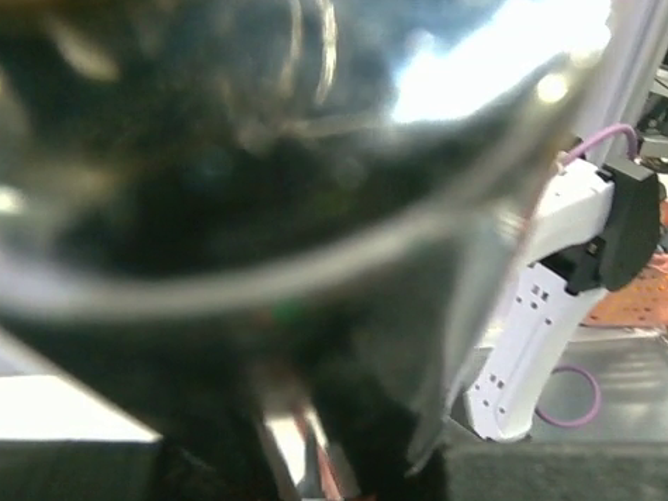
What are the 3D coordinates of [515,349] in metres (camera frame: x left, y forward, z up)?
(-0.173, 0.514, -0.095)

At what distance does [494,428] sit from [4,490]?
0.576m

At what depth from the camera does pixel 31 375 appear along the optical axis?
78.3cm

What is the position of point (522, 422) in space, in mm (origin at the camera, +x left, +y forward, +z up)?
(-195, 554, -178)

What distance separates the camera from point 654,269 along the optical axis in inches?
34.02

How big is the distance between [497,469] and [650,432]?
881mm

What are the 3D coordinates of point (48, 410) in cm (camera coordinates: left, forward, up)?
(37.7, 71.6, -21.1)

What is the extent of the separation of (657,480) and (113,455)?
0.112 feet

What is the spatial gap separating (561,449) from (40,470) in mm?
33

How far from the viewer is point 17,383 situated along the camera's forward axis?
749 mm

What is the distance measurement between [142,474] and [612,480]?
0.095ft

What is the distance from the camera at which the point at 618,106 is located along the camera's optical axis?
777mm

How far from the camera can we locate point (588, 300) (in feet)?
1.524

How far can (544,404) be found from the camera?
78.3 centimetres

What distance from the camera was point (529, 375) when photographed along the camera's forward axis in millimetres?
516

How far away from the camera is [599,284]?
1.459 ft

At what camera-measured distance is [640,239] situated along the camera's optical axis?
430 mm
